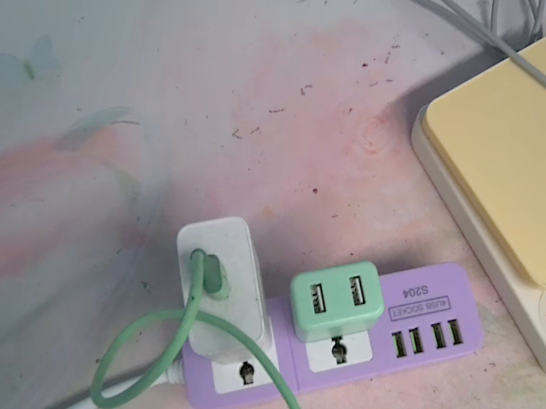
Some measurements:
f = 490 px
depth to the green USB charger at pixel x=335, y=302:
21.7 centimeters
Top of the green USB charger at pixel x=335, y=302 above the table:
7.4 centimeters
